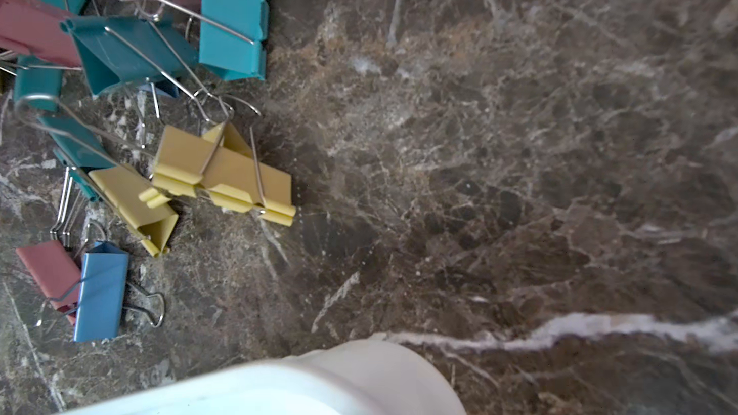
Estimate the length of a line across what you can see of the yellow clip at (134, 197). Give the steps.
True span ≈ 5.3 cm
Opposite edges: (112, 167), (167, 240)
Span in the image = √((167 - 112)² + (240 - 167)²) = 91 px
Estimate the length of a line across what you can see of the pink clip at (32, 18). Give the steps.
True span ≈ 2.8 cm
Opposite edges: (19, 52), (40, 0)
Span in the image = √((40 - 19)² + (52 - 0)²) = 56 px
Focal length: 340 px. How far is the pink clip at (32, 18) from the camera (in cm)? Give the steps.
Distance from the camera = focal length × true span / span in the image = 340 × 2.8 / 56 = 17.0 cm
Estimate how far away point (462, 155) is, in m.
0.135
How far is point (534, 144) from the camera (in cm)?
12.5
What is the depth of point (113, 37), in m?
0.150
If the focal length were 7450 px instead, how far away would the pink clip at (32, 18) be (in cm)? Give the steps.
Distance from the camera = focal length × true span / span in the image = 7450 × 2.8 / 56 = 372.5 cm
